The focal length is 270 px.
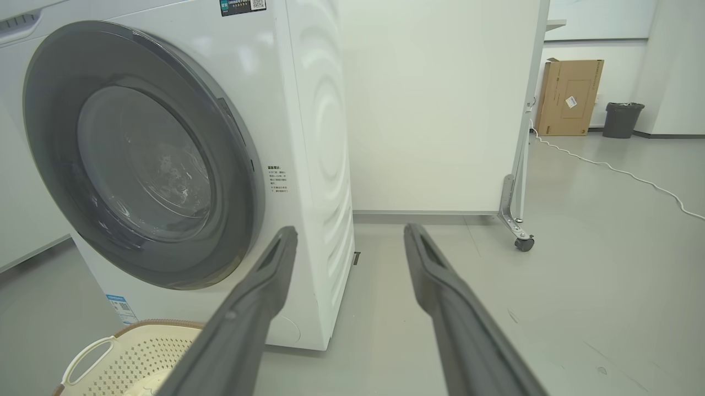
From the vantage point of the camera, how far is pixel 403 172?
1066mm

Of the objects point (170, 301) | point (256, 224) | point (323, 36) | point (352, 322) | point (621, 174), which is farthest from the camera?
point (621, 174)

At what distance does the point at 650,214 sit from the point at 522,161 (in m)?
0.633

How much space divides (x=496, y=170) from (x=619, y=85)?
2.730m

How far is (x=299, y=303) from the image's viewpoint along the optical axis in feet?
1.810

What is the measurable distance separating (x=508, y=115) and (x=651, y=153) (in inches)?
69.69

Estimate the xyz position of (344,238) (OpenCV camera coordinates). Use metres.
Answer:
(-0.017, 0.120, 0.772)

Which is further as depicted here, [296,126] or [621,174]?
[621,174]

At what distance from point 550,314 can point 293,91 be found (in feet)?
2.644

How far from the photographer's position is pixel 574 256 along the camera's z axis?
2.922 ft

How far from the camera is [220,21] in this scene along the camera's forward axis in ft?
1.198

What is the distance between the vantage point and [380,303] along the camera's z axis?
30.17 inches

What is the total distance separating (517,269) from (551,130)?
244.0 centimetres

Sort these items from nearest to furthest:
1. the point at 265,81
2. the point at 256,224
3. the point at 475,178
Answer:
the point at 265,81 → the point at 256,224 → the point at 475,178

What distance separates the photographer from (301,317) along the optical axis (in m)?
0.567

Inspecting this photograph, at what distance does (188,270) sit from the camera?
519mm

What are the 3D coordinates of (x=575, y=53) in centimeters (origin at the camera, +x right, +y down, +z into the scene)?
(212.7, -135.3, 249.8)

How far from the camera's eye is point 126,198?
0.557 metres

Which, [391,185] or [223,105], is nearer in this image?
[223,105]

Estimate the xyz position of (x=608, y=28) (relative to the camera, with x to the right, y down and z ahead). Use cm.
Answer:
(236.8, -154.9, 238.2)

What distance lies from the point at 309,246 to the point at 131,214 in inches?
15.26

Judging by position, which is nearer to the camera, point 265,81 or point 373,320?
point 265,81

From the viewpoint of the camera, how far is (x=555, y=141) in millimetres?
2368
